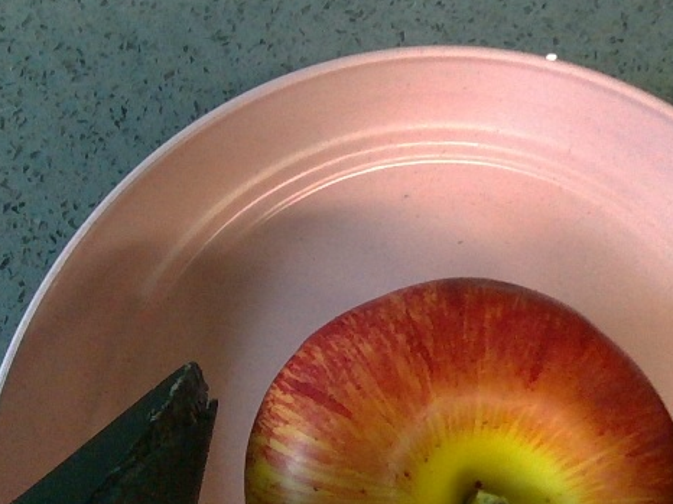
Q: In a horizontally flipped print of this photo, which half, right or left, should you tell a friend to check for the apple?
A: left
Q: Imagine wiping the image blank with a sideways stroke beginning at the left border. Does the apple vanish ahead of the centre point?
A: no
